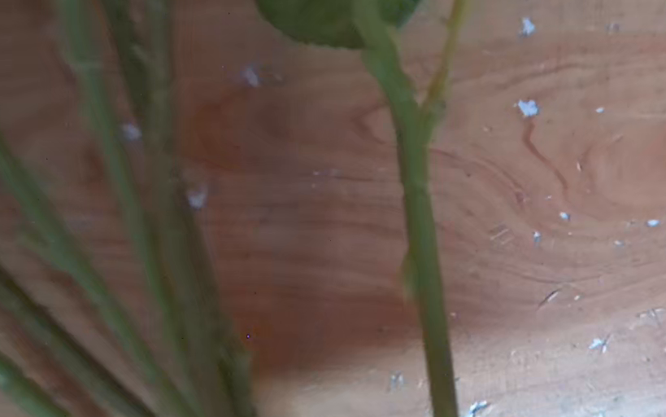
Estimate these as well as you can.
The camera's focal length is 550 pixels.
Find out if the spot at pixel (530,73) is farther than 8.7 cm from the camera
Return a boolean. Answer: true
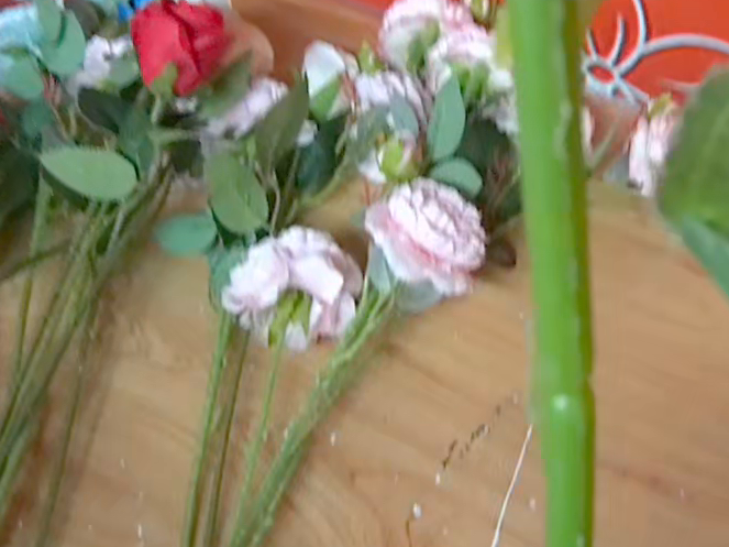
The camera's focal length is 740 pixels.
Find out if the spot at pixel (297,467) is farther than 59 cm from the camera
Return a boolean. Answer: false
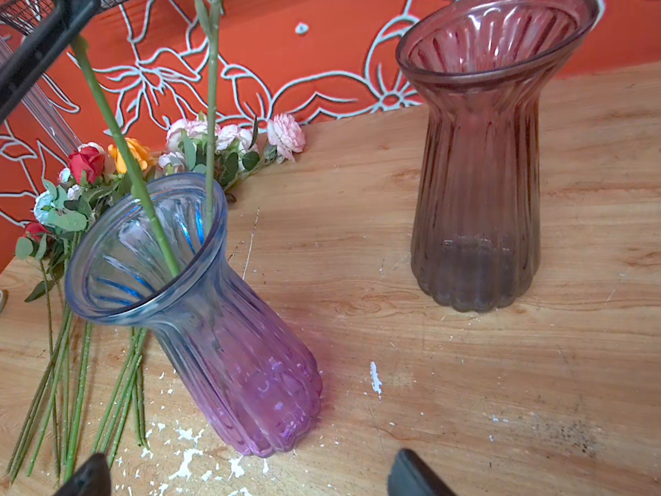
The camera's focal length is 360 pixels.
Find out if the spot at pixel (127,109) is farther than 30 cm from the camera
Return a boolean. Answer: true
